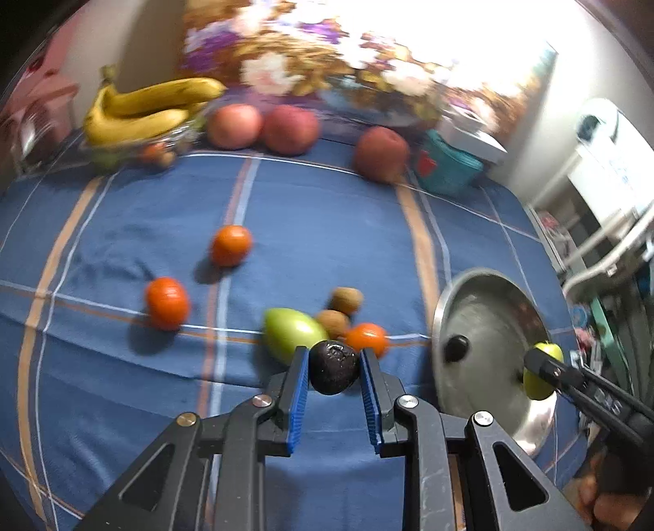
- What's the z-distance of pixel (218,383) from the camera? Tell me briefly.
- Close to 0.165 meters.
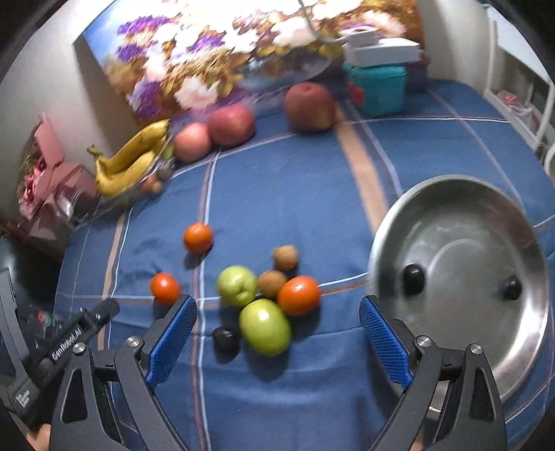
- What's the z-distance of pixel (363,278) from the camera? Tell me briefly.
- Close to 0.184 meters.
